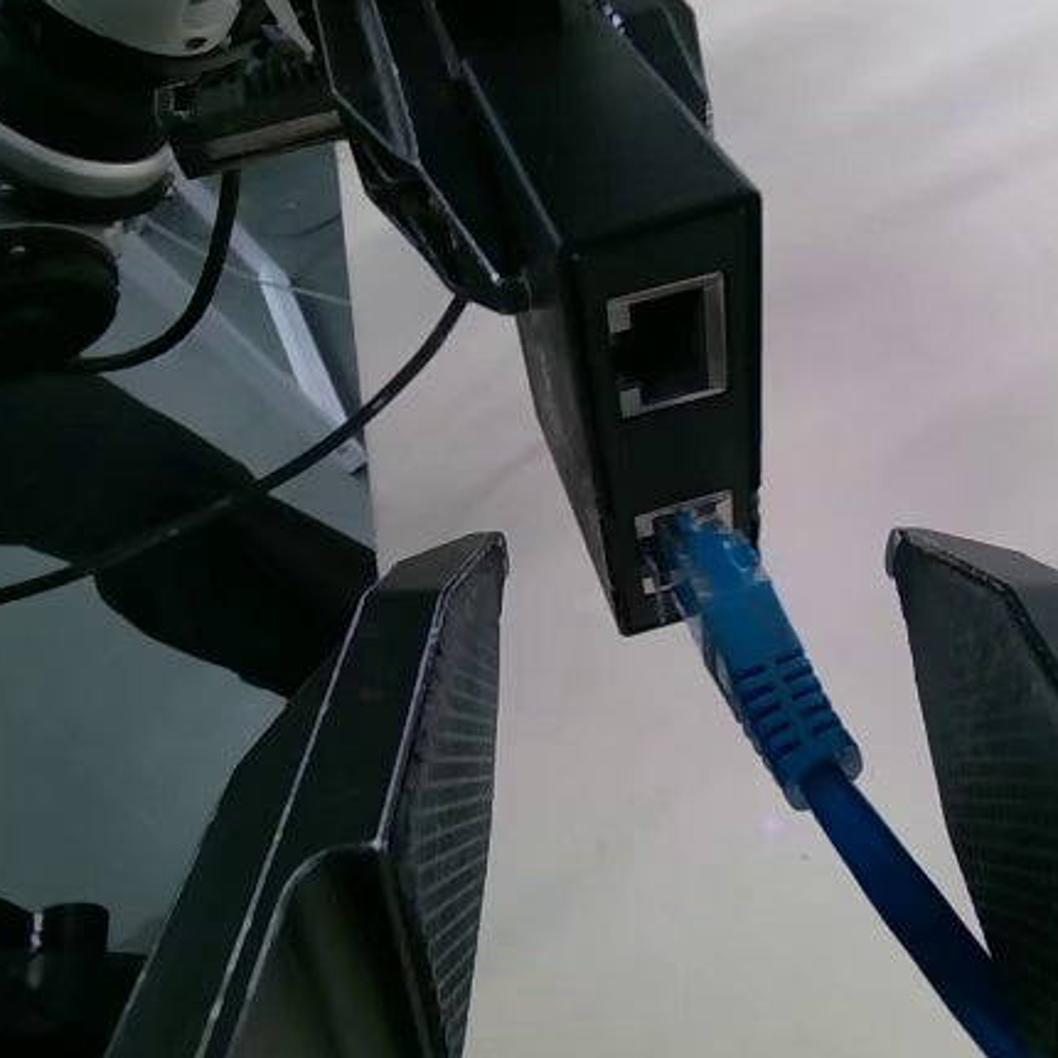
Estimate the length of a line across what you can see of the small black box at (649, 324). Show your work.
Real size ≈ 5.5 cm
Endpoints: (591, 22), (684, 500)
Size in the image = √((684 - 591)² + (500 - 22)²) = 487 px
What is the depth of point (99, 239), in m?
0.253
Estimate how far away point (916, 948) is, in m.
0.078
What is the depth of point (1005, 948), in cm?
7.6
